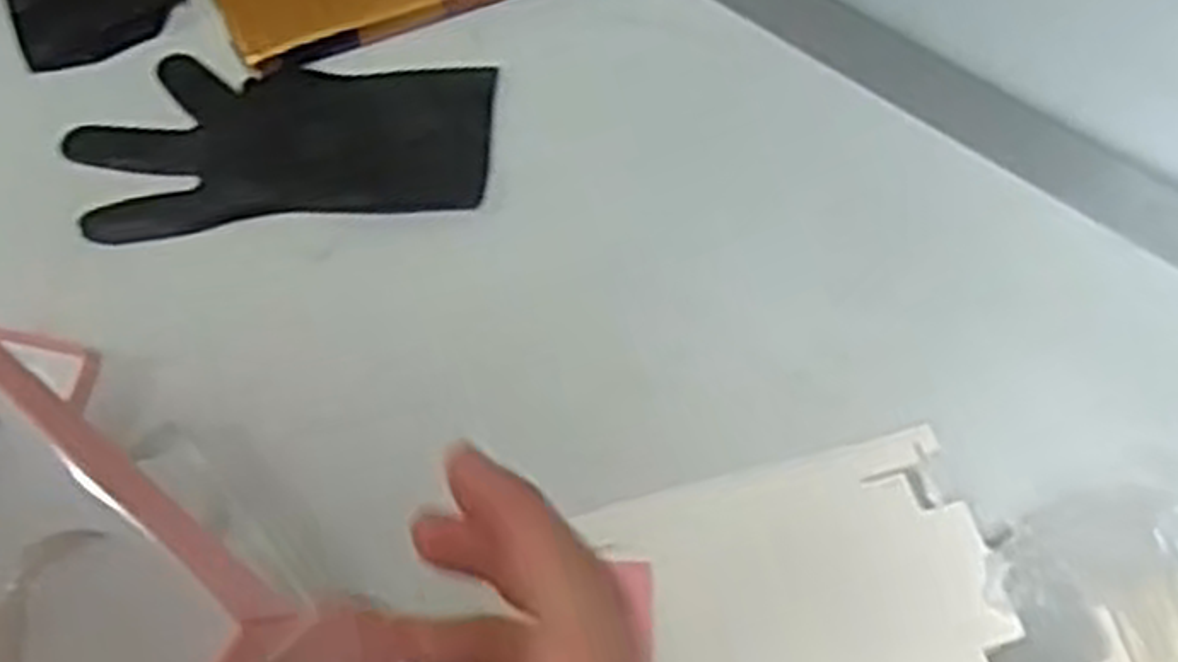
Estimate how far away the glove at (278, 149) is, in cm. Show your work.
Opposite edges: (61, 152), (495, 108)
Physical size ≈ 27.1 cm
Apparent size = √((495 − 61)² + (152 − 108)²) = 436 px
Focal length ≈ 1310 px
Depth = focal length × physical size / apparent size = 1310 × 27.1 / 436 = 81.4 cm
